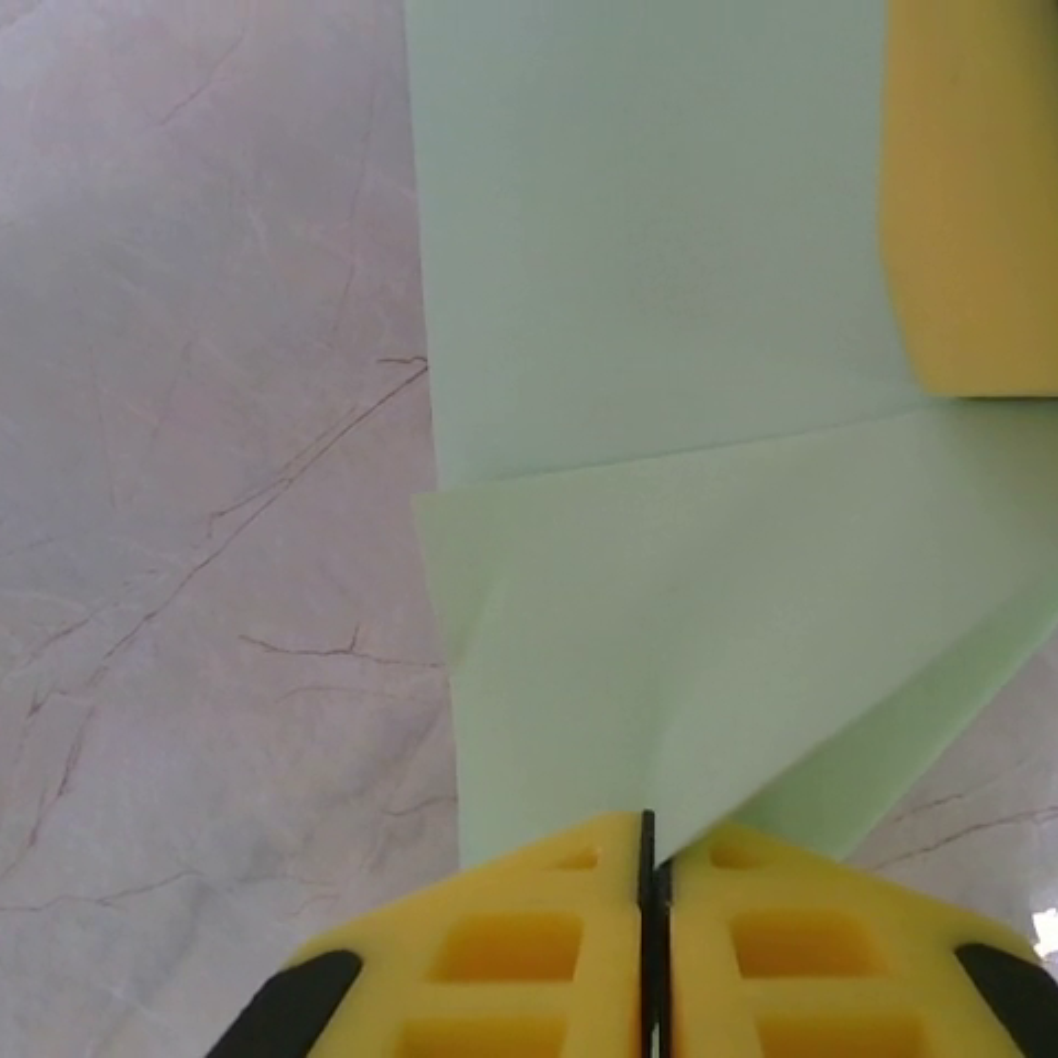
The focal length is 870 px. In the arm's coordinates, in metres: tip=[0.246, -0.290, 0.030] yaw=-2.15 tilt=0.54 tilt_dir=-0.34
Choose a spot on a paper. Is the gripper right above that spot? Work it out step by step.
Paper: at (794, 563)
Going straight down, the gripper lands at: (666, 830)
Offset right in the image ≈ 0.016 m
Offset up in the image ≈ 0.032 m
Image right, in the arm's axes = (cos(yaw), sin(yaw)) = (cos(-2.15), sin(-2.15)) = (-0.547, -0.837)
Image up, in the arm's axes = (-sin(yaw), cos(yaw)) = (0.837, -0.547)
Move = offset right * image right + offset up * image up = 0.016 * (-0.547, -0.837) + 0.032 * (0.837, -0.547) = (0.018, -0.031) m
Goal = tip + move = (0.246, -0.290) + (0.018, -0.031) = (0.264, -0.321) m
Length of the move = sqrt(0.018^2 + (-0.031)^2) = 0.036 m
Lined up (within 0.02 m)? 0.036 >= 0.02, so no
